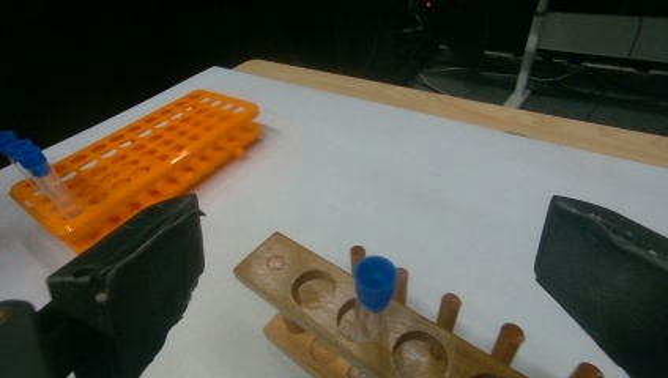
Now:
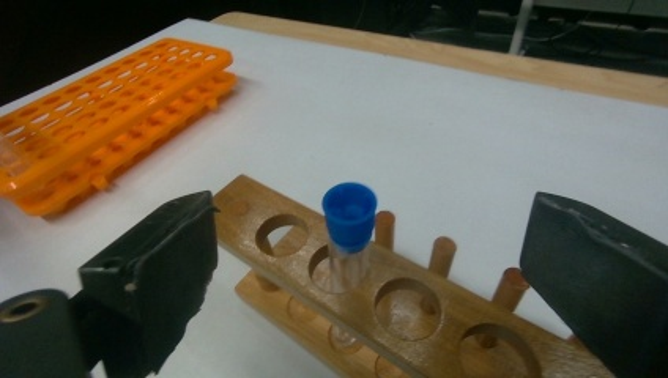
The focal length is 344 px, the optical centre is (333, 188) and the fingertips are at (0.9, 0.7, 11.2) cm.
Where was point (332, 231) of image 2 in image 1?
[361, 295]
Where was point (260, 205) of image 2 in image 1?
[294, 261]
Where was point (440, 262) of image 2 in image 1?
[447, 316]
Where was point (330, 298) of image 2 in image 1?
[355, 346]
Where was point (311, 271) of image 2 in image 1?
[338, 322]
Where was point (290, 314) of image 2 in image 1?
[313, 355]
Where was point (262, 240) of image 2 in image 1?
[295, 291]
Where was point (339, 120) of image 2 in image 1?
[354, 171]
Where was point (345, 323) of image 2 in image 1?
[368, 368]
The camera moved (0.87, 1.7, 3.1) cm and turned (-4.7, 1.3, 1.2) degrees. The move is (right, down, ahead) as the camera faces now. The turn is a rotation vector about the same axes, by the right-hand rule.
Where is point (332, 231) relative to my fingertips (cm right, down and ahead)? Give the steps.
Match in image 1: (361, 295)
Lens distortion: small
Corrected for the turn = (361, 295) rotated by (4.7, -1.3, -1.2) degrees = (355, 264)
Shift in y = 264 - 231 = 33 px
Pixels from centre = 264 - 188 = 76 px
Depth = (focal length · move down - pixels from centre · move ahead) / shift = (344 · 1.7 - 76 · 3.1) / 33 = (584.8 - 235.6) / 33 = 349.2 / 33 = 10.6 cm
Right of the camera = (x - centre x) · depth / focal length = (332 - 333) · 10.6 / 344 = 0.0 cm
Down from the camera = (y - centre y) · depth / focal length = (231 - 188) · 10.6 / 344 = 1.3 cm
Offset = (right, down, depth) - fingertips = (0.0, 1.3, 10.6) - (0.9, 0.7, 11.2) = (-0.9, 0.6, -0.6) cm
If I closed now, would that point be between the fingertips? yes
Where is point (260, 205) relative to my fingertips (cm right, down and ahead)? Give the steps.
Match in image 1: (294, 261)
Lens distortion: small
Corrected for the turn = (294, 261) rotated by (4.7, -1.3, -1.2) degrees = (288, 233)
Shift in x = 288 - 260 = 28 px
Pixels from centre = 288 - 333 = -45 px
Depth = (focal length · move right - pixels from centre · move ahead) / shift = (344 · 0.87 - (-45) · 3.1) / 28 = (299.28 - (-139.5)) / 28 = 438.78 / 28 = 15.7 cm
Right of the camera = (x - centre x) · depth / focal length = (260 - 333) · 15.7 / 344 = -3.3 cm
Down from the camera = (y - centre y) · depth / focal length = (205 - 188) · 15.7 / 344 = 0.8 cm
Offset = (right, down, depth) - fingertips = (-3.3, 0.8, 15.7) - (0.9, 0.7, 11.2) = (-4.2, 0.1, 4.5) cm
If I closed now, would that point be between the fingertips? no
